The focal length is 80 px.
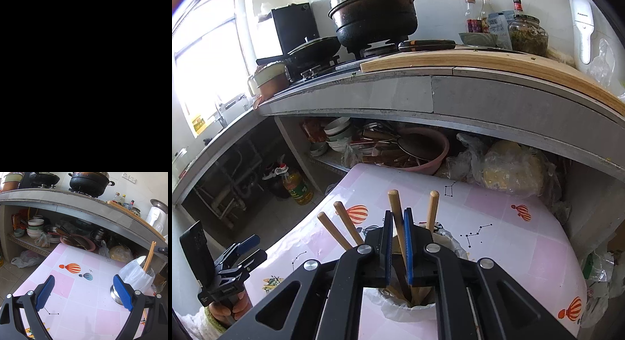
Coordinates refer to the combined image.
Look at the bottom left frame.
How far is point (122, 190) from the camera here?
2.063ft

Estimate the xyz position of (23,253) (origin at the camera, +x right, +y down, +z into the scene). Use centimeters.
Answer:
(-75.8, -2.6, 84.5)

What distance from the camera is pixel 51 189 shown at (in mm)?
280

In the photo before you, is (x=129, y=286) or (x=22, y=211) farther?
(x=22, y=211)

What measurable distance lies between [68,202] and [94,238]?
0.548 meters

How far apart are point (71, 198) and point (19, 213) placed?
0.716 m

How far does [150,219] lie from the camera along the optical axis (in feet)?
1.806

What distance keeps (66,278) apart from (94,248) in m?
0.395

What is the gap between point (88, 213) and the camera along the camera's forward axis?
0.331 meters

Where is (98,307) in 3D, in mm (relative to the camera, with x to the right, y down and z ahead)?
(48, 174, 242)

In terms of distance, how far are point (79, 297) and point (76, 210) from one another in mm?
351

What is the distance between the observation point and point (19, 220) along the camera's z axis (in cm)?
61.1

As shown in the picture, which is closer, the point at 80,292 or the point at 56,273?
the point at 80,292

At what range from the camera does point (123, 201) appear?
2.143ft

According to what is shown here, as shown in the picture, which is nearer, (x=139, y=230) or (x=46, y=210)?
(x=139, y=230)

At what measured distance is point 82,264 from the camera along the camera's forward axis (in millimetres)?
399

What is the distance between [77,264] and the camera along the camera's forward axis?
0.391 metres
